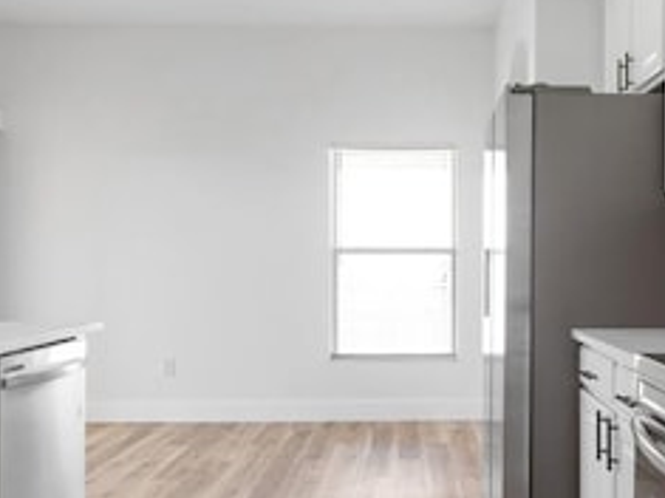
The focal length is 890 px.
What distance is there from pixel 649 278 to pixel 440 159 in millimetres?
3123

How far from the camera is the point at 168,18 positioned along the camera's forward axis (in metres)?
5.92

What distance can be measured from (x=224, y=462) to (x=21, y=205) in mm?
2421

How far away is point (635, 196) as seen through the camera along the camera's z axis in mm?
2946

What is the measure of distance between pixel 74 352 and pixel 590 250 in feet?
5.98

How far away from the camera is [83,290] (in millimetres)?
6157

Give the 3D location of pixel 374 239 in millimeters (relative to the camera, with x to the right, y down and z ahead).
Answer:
(312, -69, 6027)

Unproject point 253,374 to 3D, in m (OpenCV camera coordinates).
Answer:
(-0.49, 0.83, 6.02)

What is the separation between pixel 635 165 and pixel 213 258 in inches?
143

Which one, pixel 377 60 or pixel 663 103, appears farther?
pixel 377 60

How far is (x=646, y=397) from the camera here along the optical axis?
195 cm

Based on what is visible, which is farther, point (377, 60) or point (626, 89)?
point (377, 60)

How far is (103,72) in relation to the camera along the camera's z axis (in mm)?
6155

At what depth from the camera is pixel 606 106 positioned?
2.95 meters

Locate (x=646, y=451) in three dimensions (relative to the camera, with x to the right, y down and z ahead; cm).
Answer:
(67, 43, 182)

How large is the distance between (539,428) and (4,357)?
1724 millimetres

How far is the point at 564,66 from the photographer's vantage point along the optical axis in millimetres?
3784

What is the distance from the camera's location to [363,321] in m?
6.04

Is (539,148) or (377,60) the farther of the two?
(377,60)

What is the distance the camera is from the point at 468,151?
587cm

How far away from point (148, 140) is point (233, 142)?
559 millimetres
